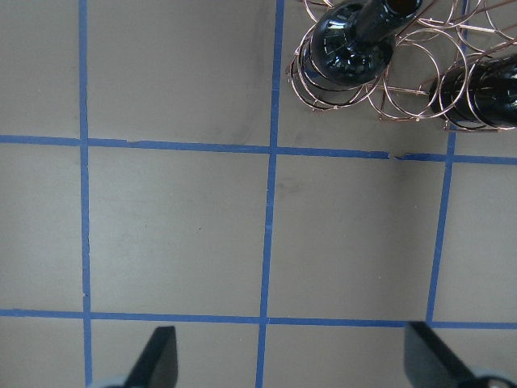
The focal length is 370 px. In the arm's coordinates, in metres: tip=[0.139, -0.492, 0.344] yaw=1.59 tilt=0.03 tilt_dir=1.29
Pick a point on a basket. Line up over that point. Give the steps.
Basket: pixel (421, 89)
Where the gripper would land: (263, 211)
Gap right in the image: about 0.206 m
Gap up in the image: about 0.157 m
Image right, in the arm's axes = (cos(yaw), sin(yaw)) = (cos(1.59), sin(1.59)) = (-0.019, 1.000)
Image up, in the arm's axes = (-sin(yaw), cos(yaw)) = (-1.000, -0.019)
Move = gap right * image right + gap up * image up = 0.206 * (-0.019, 1.000) + 0.157 * (-1.000, -0.019) = (-0.161, 0.203) m
Target = tip + move = (0.139, -0.492) + (-0.161, 0.203) = (-0.022, -0.289) m
Length of the move = sqrt((-0.161)^2 + 0.203^2) = 0.259 m
Lined up before moving (within 0.02 m)? 0.259 >= 0.02, so no
